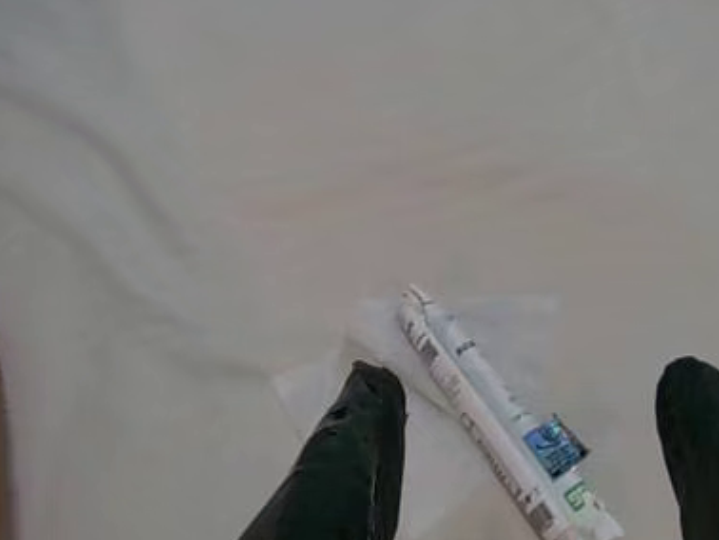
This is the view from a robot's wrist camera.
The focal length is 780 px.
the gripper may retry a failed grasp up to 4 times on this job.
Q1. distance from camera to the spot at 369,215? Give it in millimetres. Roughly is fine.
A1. Around 425 millimetres.

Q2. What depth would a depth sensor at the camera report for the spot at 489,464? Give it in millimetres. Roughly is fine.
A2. Around 337 millimetres.

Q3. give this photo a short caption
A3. gripper over packets on a pale surface

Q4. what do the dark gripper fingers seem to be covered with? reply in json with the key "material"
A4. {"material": "black tape or rubber"}

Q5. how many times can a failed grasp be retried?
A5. up to 4 times

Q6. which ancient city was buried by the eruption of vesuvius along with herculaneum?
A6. pompeii

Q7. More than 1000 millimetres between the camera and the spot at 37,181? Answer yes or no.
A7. No.

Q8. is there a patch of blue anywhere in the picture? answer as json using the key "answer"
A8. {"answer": "yes"}

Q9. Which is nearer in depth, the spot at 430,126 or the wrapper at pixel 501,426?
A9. The wrapper at pixel 501,426.

